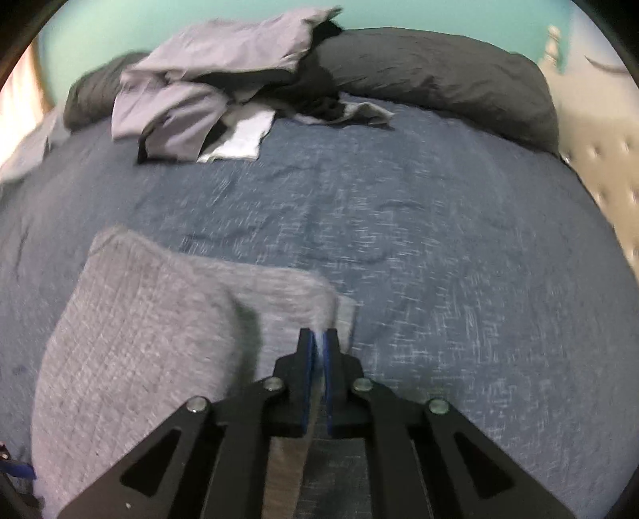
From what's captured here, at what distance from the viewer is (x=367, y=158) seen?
292mm

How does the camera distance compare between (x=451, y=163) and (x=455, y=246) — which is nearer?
(x=455, y=246)

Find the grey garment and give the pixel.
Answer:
[131,340]

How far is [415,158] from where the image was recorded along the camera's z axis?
0.995 ft

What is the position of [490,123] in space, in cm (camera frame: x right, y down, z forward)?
(40.4, -36.4, 39.2)

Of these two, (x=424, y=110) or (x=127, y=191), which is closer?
(x=127, y=191)

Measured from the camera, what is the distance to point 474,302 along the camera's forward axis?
17.7 centimetres

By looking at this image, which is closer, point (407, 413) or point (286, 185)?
point (407, 413)

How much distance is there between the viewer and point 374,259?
0.20m

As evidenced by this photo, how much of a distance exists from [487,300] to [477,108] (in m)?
0.50

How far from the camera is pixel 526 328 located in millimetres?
161

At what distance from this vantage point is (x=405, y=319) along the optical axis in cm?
16.8

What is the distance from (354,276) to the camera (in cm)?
18.7

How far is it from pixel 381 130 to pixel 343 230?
25.7 cm

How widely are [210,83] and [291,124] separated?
0.15 meters

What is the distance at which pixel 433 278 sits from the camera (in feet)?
0.62

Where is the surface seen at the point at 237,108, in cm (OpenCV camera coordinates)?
(-13.8, -27.8, 32.2)

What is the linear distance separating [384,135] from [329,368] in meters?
0.38
